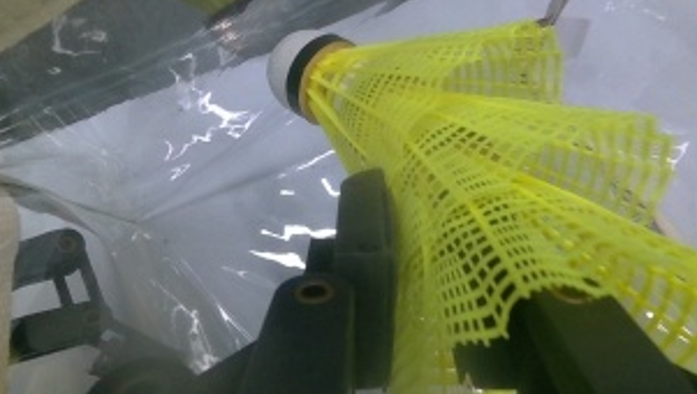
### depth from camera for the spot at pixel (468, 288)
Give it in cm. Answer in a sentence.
The distance between the lens and the spot at pixel (468, 288) is 7.6 cm.

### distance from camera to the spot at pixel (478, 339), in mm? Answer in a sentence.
Measured from the camera, the spot at pixel (478, 339) is 73 mm away.

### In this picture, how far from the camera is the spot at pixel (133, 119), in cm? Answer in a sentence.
The estimated depth of the spot at pixel (133, 119) from the camera is 29.0 cm.

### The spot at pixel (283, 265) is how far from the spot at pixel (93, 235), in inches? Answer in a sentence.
The estimated distance from the spot at pixel (283, 265) to the spot at pixel (93, 235) is 3.8 in.

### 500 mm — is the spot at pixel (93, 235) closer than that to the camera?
yes

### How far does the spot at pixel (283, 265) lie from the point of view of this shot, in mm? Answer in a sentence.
Looking through the camera, the spot at pixel (283, 265) is about 249 mm away.

